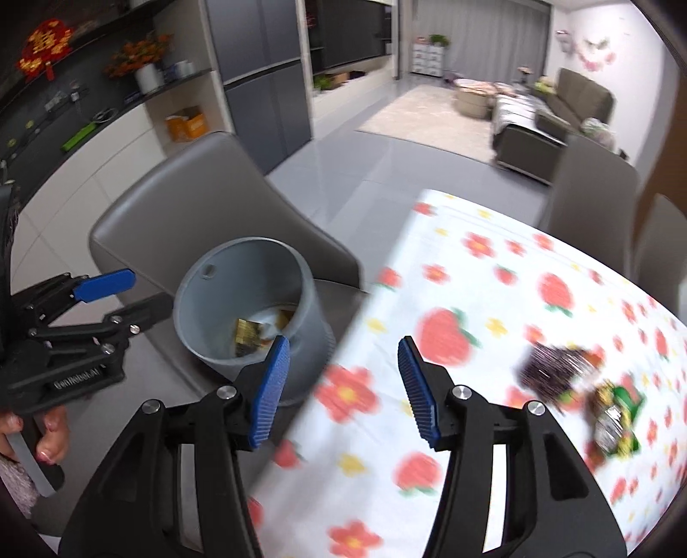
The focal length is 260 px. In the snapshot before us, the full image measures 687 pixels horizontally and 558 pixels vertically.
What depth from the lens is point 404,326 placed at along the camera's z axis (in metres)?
0.314

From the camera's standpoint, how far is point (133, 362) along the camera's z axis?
1001 millimetres

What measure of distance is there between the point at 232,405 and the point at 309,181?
6.126 feet

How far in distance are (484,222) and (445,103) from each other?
11.412 feet

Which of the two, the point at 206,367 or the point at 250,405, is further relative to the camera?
the point at 206,367

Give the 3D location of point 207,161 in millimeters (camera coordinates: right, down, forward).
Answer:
(-268, -226, 439)

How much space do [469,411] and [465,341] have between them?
0.258 m

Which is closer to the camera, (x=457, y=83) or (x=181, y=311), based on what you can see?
(x=181, y=311)

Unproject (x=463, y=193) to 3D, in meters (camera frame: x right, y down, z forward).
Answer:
(0.828, -0.566, 1.627)

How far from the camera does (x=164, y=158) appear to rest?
1.199 metres

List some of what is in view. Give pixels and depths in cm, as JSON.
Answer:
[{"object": "dark purple glittery wrapper", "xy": [553, 368], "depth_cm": 21.9}, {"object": "strawberry-and-flower tablecloth", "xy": [473, 301], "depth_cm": 32.6}]

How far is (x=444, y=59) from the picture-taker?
12.166 ft

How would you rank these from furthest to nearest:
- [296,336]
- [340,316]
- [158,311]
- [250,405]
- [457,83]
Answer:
[457,83], [340,316], [296,336], [158,311], [250,405]

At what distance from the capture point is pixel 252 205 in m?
0.538

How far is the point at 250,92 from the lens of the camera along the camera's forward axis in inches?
51.23

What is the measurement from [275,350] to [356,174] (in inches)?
73.43

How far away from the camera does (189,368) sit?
43.5 cm

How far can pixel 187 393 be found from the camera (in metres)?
0.933
